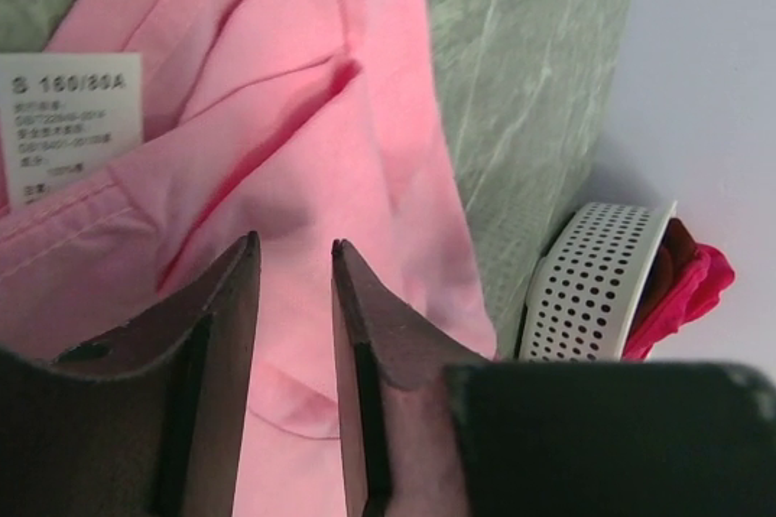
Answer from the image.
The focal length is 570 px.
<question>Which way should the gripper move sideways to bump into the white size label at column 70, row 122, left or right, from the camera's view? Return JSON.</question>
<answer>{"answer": "left"}</answer>
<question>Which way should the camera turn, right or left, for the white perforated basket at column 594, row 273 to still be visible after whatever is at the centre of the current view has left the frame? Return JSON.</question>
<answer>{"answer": "right"}</answer>
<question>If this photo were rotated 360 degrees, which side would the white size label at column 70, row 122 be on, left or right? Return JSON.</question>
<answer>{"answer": "left"}</answer>
